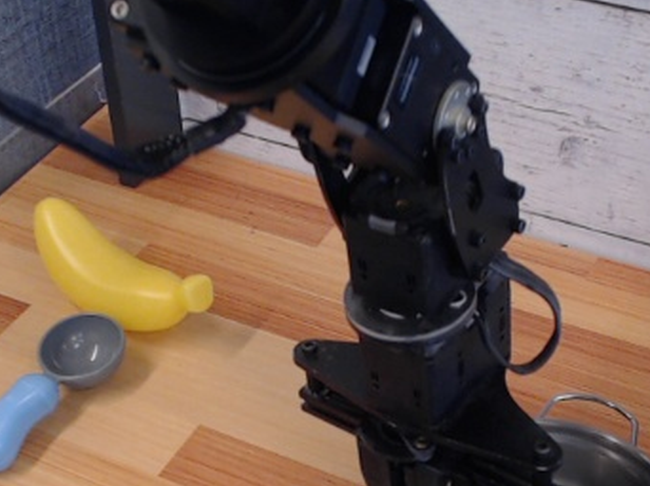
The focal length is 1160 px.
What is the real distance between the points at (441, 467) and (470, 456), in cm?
1.2
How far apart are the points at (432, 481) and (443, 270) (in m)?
0.080
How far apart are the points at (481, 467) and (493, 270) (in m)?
0.066
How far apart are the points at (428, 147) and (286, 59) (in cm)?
6.7
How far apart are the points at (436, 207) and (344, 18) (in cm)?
10.1
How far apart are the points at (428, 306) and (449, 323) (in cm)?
0.9
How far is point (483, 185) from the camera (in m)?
0.315
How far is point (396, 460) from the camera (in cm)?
39.2
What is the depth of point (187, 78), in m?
0.234
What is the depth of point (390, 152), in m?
0.274
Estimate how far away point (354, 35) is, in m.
0.254
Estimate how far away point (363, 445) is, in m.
0.390
